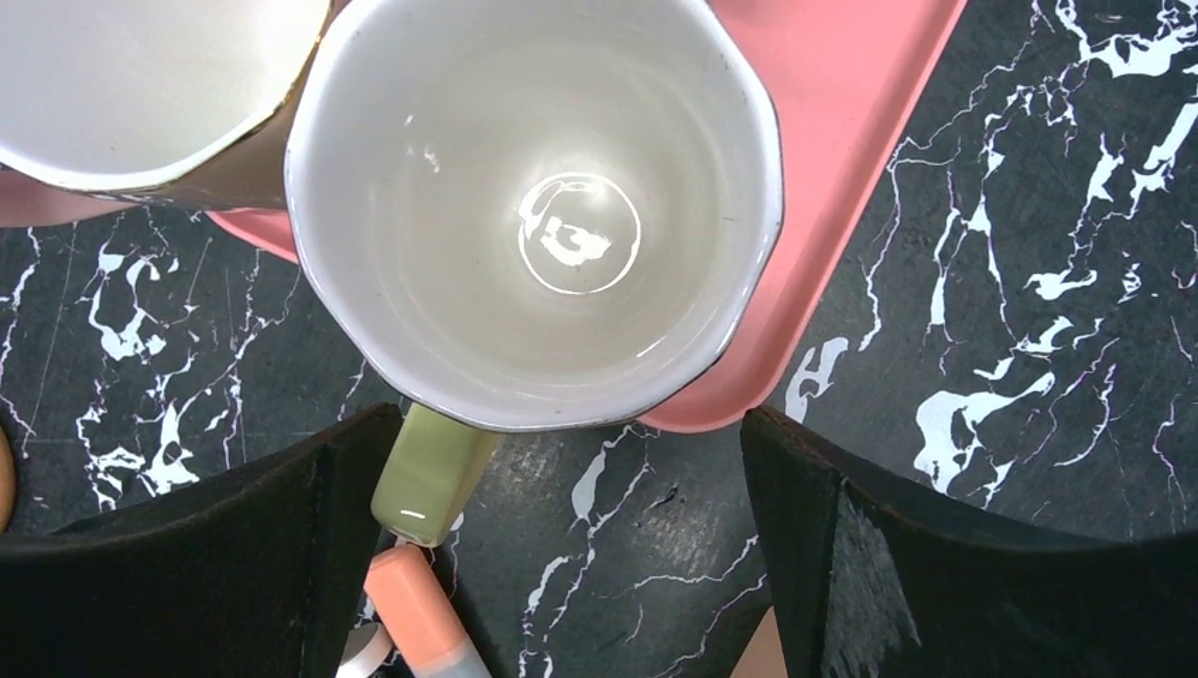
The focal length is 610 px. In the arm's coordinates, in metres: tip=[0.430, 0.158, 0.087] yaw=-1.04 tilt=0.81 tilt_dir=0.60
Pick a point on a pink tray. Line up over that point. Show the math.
Pink tray: at (842, 55)
Where the gripper would land: (588, 380)
Error right in the picture ≈ 0.085 m
Error up in the picture ≈ 0.109 m
Picture right, in the arm's axes = (cos(yaw), sin(yaw)) = (cos(-1.04), sin(-1.04)) = (0.506, -0.862)
Picture up, in the arm's axes = (-sin(yaw), cos(yaw)) = (0.862, 0.506)
Move = error right × picture right + error up × picture up = 0.085 × (0.506, -0.862) + 0.109 × (0.862, 0.506) = (0.137, -0.018) m
Target = tip + move = (0.430, 0.158) + (0.137, -0.018) = (0.567, 0.140) m
Length of the move = √(0.137² + (-0.018)²) = 0.138 m
Lined up already (within 0.02 m)? 0.138 ≥ 0.02, so no
